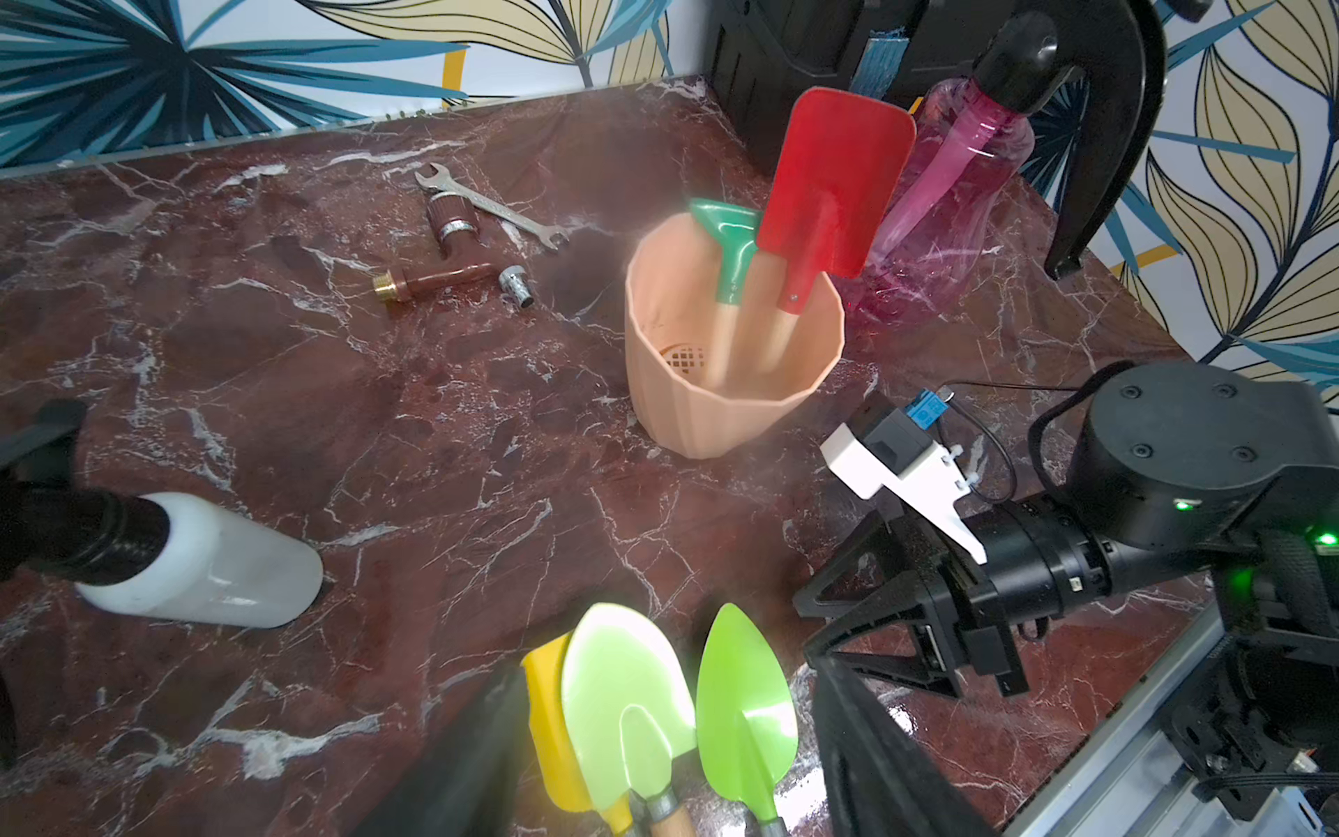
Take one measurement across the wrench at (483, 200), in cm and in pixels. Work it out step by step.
True span ≈ 13.2 cm
Edges: (432, 176), (566, 240)
Span in the image = √((566 - 432)² + (240 - 176)²) = 148 px
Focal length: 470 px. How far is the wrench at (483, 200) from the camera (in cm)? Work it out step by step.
Distance from the camera = focal length · true span / span in the image = 470 · 13.2 / 148 = 41.9 cm
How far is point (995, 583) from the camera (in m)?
0.244
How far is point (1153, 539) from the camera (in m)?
0.204
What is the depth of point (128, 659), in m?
0.260
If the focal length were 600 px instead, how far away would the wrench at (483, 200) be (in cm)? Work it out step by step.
Distance from the camera = focal length · true span / span in the image = 600 · 13.2 / 148 = 53.5 cm
